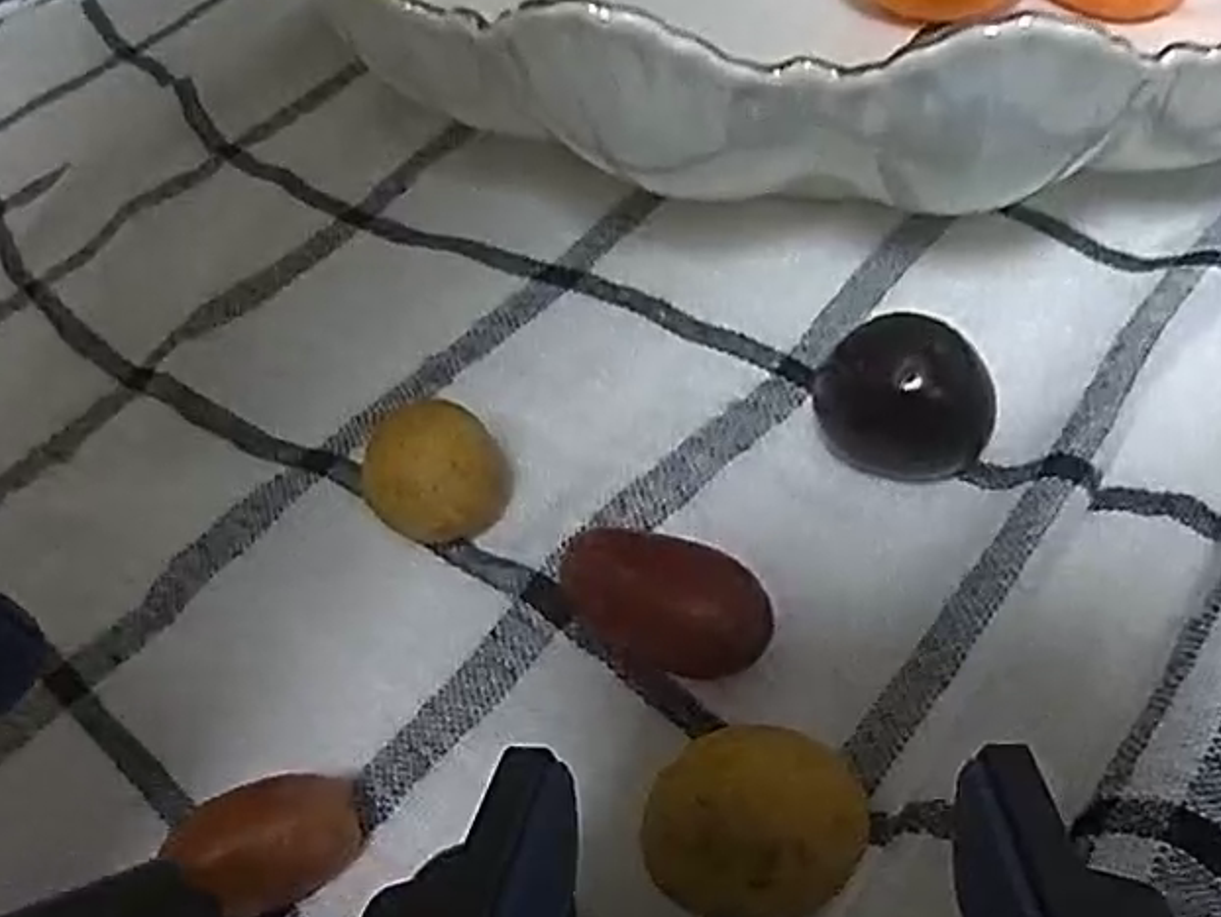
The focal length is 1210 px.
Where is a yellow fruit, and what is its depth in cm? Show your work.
Location: (758, 825)
Opposite edges: (668, 762), (843, 891)
Span in pixels = √((843 − 668)² + (891 − 762)²) = 217 px
True span ≈ 2.7 cm
Distance = focal length × true span ÷ span in pixels = 1210 × 2.7 ÷ 217 = 15.1 cm
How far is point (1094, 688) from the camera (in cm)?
16.7
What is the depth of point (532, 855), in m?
0.10
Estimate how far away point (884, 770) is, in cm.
16.1
